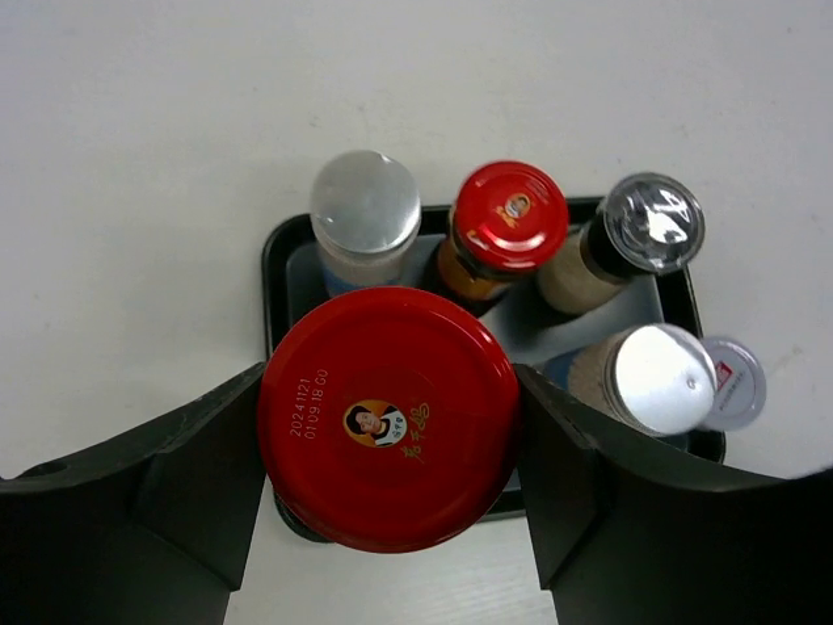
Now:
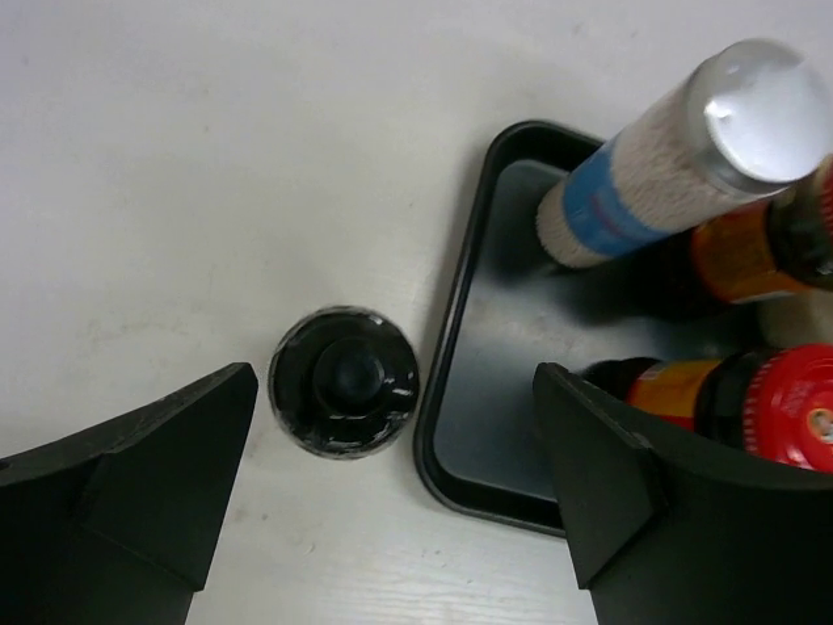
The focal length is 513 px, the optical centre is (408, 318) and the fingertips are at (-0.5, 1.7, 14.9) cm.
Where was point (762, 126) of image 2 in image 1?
[346, 221]
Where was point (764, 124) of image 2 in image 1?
[346, 219]
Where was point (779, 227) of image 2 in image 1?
[456, 254]
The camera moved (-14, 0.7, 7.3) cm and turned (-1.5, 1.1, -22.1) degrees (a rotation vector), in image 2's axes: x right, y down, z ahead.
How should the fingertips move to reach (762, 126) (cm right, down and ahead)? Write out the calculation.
In image 1: (346, 221)
Lens distortion: small
With the camera's turn undone = (346, 221) rotated by (1.5, -1.1, 22.1) degrees = (380, 189)
Disparity in x = 380 − 762 = -382 px
Pixels from centre = 380 − 408 = -28 px
Depth = (focal length × move right − pixels from centre × move ahead) / disparity = (513 × (-14) − (-28) × 7.3) / (-382) = (-7182 − (-204.4)) / (-382) = -6977.6 / (-382) = 18.3 cm
Right of the camera ≈ 12.8 cm
Down from the camera ≈ -6.9 cm
From the fingertips = (right, down, depth) − fingertips = (12.8, -6.9, 18.3) − (-0.5, 1.7, 14.9) = (13.3, -8.6, 3.4) cm
Would the fingertips close on that exact spot? no
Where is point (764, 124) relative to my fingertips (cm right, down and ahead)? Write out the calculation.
In image 1: (346, 219)
Lens distortion: small
With the camera's turn undone = (346, 219) rotated by (1.5, -1.1, 22.1) degrees = (381, 187)
Disparity in x = 381 − 764 = -383 px
Pixels from centre = 381 − 408 = -27 px
Depth = (focal length × move right − pixels from centre × move ahead) / disparity = (513 × (-14) − (-27) × 7.3) / (-383) = (-7182 − (-197.1)) / (-383) = -6984.9 / (-383) = 18.2 cm
Right of the camera ≈ 12.8 cm
Down from the camera ≈ -7.0 cm
From the fingertips = (right, down, depth) − fingertips = (12.8, -7.0, 18.2) − (-0.5, 1.7, 14.9) = (13.3, -8.7, 3.3) cm
Would the fingertips close on that exact spot? no
